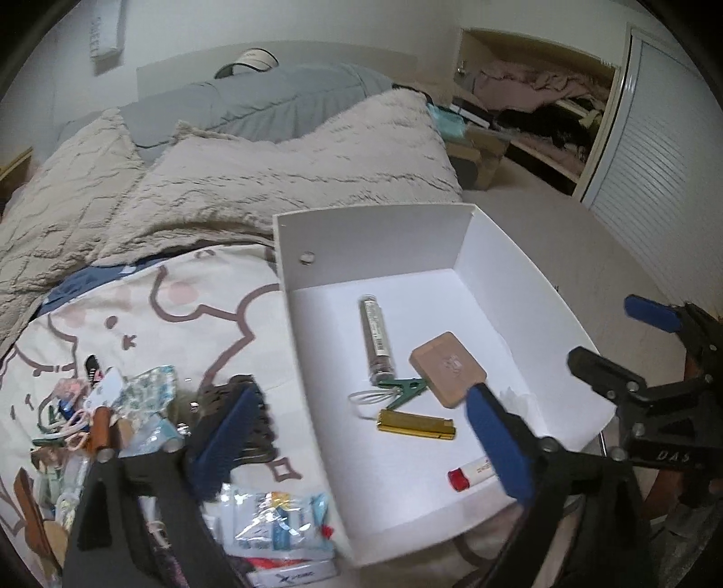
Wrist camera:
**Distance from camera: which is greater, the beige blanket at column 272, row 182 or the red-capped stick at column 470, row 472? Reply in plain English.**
The more distant is the beige blanket.

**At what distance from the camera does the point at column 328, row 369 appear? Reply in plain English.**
That's 11.4 inches.

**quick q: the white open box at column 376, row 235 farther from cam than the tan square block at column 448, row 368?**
yes

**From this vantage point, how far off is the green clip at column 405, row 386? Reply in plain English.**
Estimated at 10.8 inches.

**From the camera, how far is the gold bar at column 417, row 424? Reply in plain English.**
About 9.8 inches from the camera.

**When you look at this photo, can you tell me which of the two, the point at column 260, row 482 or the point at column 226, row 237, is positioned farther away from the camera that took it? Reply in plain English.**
Probably the point at column 226, row 237.

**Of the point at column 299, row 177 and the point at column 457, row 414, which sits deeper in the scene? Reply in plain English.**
It would be the point at column 299, row 177.

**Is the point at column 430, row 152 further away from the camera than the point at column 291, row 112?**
no

